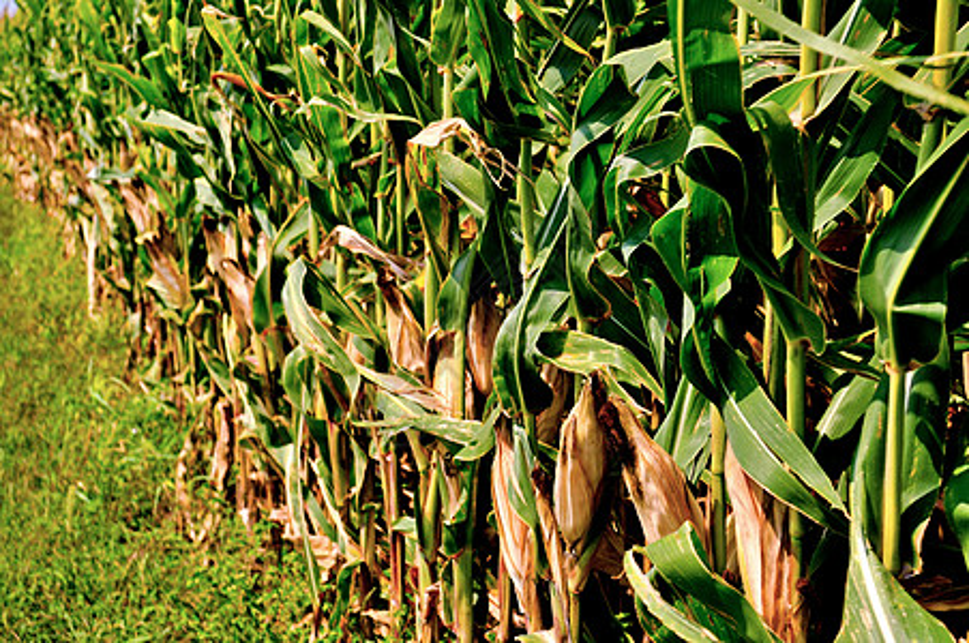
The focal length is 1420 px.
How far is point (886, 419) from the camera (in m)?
1.64
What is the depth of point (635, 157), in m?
1.80
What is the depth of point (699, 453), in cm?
196.7
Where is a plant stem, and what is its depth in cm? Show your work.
Position in the image: (892, 472)
Edges: (890, 571), (895, 365)
Apparent size = √((895 − 890)² + (571 − 365)²) = 206 px
Physical size ≈ 23.8 cm
Distance = focal length × physical size ÷ apparent size = 1420 × 23.8 ÷ 206 = 164.1 cm
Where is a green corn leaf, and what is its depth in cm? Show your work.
Position in the image: (532, 318)
Edges: (511, 410), (567, 185)
Apparent size = √((567 − 511)² + (410 − 185)²) = 232 px
Physical size ≈ 33.8 cm
Distance = focal length × physical size ÷ apparent size = 1420 × 33.8 ÷ 232 = 206.9 cm
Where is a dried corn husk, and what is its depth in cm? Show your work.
Position in the image: (579, 468)
Edges: (571, 547), (590, 380)
Apparent size = √((590 − 571)² + (547 − 380)²) = 168 px
Physical size ≈ 23.8 cm
Distance = focal length × physical size ÷ apparent size = 1420 × 23.8 ÷ 168 = 201.2 cm
